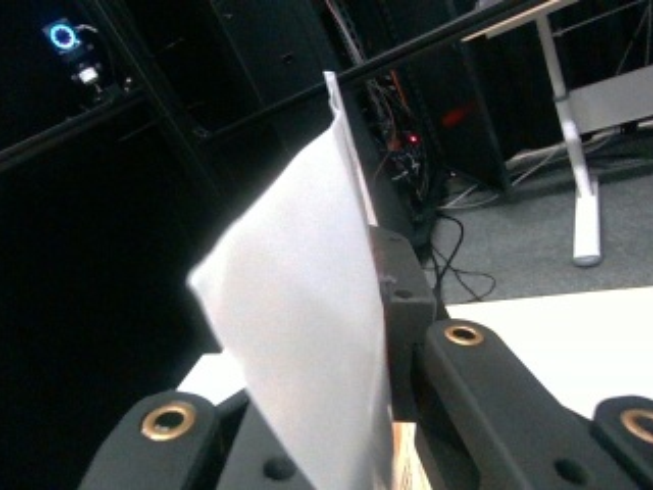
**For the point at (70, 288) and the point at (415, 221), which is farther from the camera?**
Probably the point at (415, 221).

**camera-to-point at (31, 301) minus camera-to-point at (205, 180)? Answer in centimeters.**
-39.5 centimetres.

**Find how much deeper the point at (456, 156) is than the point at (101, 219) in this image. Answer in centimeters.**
The point at (456, 156) is 78.9 centimetres farther back.

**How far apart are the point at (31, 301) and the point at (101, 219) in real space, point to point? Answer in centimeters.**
Just about 26.0 centimetres.

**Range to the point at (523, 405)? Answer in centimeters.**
It's about 5.8 centimetres away.

